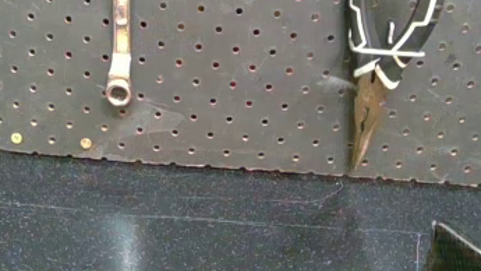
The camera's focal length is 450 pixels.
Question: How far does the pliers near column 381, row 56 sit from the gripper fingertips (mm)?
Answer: 224mm

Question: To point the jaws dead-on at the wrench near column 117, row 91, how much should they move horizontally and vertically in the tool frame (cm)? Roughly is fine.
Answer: 7cm to the left / 7cm down

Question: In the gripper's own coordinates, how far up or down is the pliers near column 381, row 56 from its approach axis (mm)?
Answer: 35mm down

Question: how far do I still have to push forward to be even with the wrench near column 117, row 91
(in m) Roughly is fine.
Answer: 0.21m

